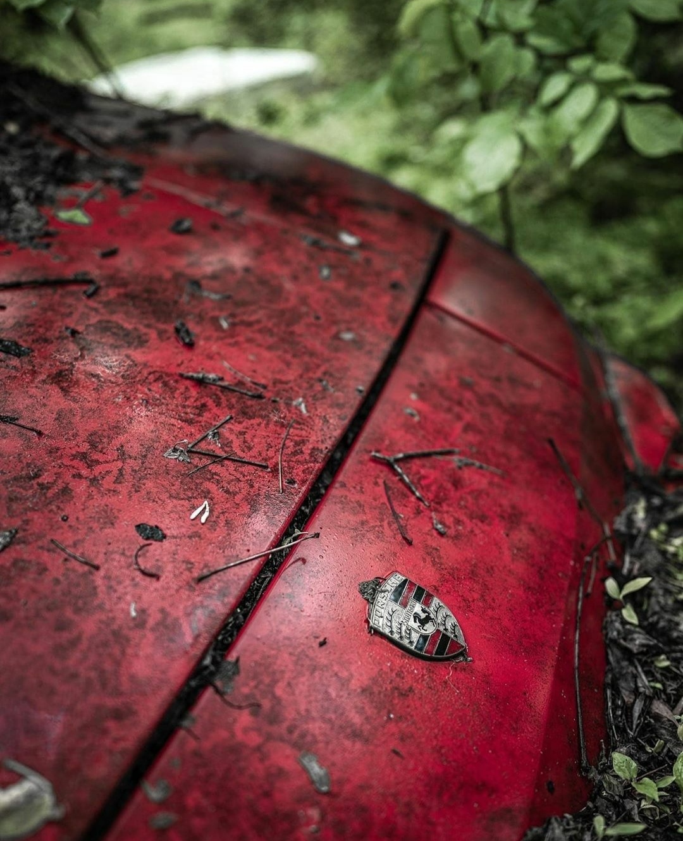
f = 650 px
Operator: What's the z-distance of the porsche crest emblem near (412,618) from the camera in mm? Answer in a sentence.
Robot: The porsche crest emblem near (412,618) sits about 350 mm away.
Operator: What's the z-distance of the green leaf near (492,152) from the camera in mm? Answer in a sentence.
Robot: The green leaf near (492,152) sits about 578 mm away.
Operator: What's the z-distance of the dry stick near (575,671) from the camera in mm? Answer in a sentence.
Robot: The dry stick near (575,671) sits about 385 mm away.
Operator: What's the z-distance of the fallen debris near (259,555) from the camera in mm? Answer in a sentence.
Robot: The fallen debris near (259,555) sits about 347 mm away.
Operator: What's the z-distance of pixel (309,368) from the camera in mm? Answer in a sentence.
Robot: Pixel (309,368) sits about 438 mm away.
